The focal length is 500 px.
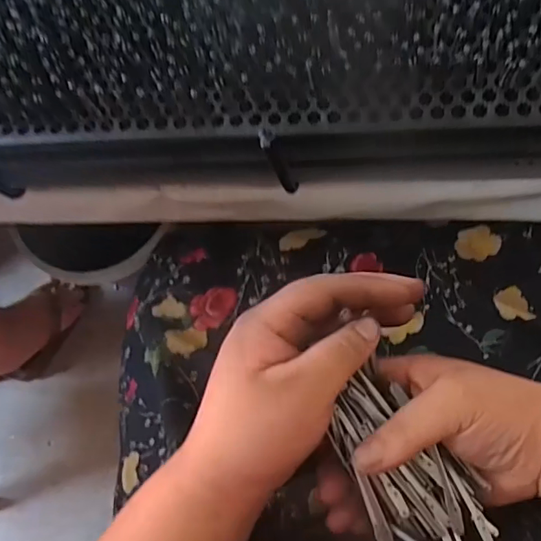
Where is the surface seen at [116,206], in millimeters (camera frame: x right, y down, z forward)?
(-115, -43, 442)

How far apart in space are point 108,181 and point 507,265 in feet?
1.01

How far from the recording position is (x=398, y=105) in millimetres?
297

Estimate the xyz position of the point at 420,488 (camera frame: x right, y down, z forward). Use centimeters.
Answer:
(7.7, 11.2, 23.2)

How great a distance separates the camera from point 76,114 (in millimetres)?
358

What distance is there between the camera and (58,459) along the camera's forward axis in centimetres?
96.4

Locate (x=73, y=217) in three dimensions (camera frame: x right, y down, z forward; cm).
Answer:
(-15.6, -3.6, 46.8)

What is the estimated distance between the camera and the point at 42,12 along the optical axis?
37.1 centimetres

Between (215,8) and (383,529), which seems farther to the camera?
(215,8)

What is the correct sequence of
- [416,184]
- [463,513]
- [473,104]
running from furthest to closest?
[416,184] > [473,104] > [463,513]

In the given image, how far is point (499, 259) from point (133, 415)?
0.32m

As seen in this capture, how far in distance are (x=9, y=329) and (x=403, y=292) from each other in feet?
2.69

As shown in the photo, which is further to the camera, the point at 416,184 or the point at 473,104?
the point at 416,184

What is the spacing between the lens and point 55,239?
0.74m

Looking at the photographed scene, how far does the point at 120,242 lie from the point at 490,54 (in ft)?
1.89

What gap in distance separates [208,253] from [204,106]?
0.489 ft

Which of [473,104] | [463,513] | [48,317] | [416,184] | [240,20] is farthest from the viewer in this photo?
[48,317]

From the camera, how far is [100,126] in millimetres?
358

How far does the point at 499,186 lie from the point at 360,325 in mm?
173

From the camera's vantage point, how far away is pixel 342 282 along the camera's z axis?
0.25 metres

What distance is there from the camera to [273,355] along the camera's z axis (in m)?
0.23

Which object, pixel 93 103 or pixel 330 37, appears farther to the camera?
pixel 93 103

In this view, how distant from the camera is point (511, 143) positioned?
30.0cm
